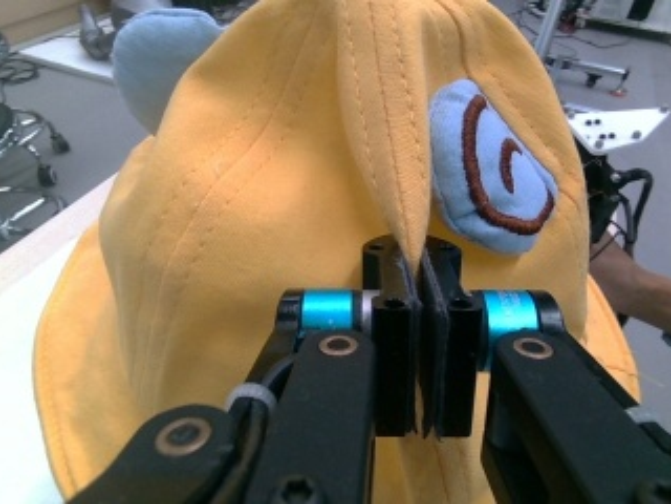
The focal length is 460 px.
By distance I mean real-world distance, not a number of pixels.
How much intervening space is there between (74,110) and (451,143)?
2.227m

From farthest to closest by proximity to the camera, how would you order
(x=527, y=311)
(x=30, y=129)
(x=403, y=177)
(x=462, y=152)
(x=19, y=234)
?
(x=30, y=129), (x=19, y=234), (x=462, y=152), (x=403, y=177), (x=527, y=311)

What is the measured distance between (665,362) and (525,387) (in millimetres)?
1395

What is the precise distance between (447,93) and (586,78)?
9.113 feet

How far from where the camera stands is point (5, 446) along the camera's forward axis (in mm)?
327

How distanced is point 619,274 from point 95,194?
0.563m

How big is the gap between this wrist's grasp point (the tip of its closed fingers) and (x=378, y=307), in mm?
32

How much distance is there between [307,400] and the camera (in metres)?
0.061

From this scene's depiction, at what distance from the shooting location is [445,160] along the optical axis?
14.3 cm

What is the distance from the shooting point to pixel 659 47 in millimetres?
2844

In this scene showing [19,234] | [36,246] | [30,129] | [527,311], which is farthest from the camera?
[30,129]

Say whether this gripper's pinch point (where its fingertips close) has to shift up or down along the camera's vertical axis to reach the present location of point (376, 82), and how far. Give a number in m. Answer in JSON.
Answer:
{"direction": "up", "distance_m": 0.050}

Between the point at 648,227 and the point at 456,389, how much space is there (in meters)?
1.832

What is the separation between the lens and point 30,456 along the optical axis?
0.321m

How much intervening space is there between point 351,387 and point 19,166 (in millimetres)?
1915

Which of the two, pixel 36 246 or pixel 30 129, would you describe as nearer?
pixel 36 246

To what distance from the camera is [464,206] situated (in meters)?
0.144

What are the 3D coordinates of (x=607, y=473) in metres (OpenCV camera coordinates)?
(0.030, 0.024, 0.048)

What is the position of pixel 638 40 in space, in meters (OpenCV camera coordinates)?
(2.037, -1.418, 2.916)

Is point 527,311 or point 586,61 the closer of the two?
point 527,311

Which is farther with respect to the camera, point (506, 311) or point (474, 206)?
point (474, 206)

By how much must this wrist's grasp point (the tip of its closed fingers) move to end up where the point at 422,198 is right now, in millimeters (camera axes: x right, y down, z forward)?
(6, -21, 1)

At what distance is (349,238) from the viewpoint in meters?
0.139

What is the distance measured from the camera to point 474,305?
81 mm

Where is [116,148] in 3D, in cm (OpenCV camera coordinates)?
(-82.8, -39.5, 177.5)

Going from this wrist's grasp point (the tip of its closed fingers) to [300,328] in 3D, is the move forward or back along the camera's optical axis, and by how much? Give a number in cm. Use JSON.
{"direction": "back", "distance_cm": 2.6}

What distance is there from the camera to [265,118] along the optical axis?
15.6cm
